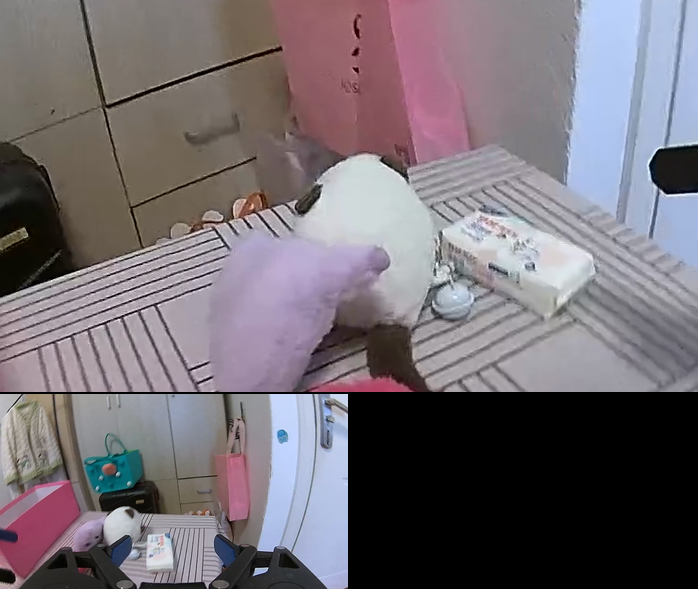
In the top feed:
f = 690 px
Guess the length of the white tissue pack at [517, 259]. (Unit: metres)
0.083 metres

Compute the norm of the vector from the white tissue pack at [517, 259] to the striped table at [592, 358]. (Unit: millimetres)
67 millimetres

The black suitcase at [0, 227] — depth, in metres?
0.759 metres

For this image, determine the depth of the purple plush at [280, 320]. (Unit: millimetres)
275 millimetres

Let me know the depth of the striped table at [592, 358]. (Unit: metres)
0.329 metres

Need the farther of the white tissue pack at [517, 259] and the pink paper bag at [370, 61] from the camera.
The pink paper bag

